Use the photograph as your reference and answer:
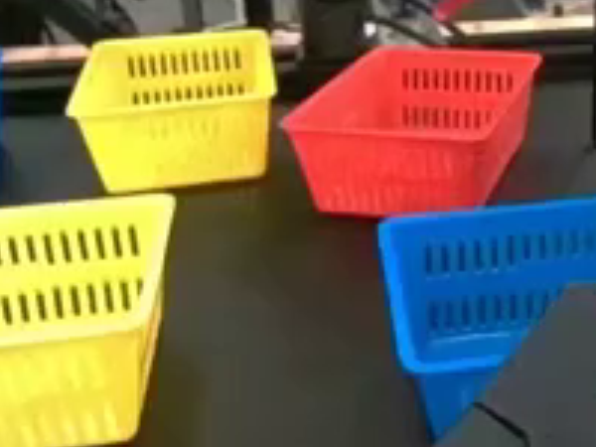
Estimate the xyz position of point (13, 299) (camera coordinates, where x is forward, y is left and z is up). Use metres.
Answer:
(0.467, 0.119, -0.032)

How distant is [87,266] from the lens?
46.2cm

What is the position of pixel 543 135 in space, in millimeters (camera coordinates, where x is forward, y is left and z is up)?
(622, -160, 58)

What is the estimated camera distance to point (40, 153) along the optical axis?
2.241ft

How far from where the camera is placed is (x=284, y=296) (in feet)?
1.56

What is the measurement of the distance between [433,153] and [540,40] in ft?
1.03

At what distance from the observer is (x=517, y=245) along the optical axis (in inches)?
16.17

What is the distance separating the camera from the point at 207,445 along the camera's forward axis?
382 millimetres

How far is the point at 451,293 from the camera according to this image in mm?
416

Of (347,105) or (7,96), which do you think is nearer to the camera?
(347,105)

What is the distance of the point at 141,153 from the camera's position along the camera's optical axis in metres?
0.59

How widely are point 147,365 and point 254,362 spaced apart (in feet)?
0.15

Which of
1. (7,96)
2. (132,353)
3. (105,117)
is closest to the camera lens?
(132,353)

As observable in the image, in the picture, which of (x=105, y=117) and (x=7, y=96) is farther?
(x=7, y=96)

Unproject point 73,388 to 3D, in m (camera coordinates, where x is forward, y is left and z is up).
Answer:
(0.376, 0.076, -0.058)

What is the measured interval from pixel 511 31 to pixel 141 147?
0.34 m

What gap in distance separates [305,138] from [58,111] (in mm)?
287

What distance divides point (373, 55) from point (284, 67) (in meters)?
0.15

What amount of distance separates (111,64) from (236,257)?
239 millimetres

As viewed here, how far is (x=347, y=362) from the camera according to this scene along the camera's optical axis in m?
0.42

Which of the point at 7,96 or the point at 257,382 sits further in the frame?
the point at 7,96

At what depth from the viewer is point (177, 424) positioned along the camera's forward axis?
397mm

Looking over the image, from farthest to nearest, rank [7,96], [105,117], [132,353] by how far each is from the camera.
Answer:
[7,96], [105,117], [132,353]
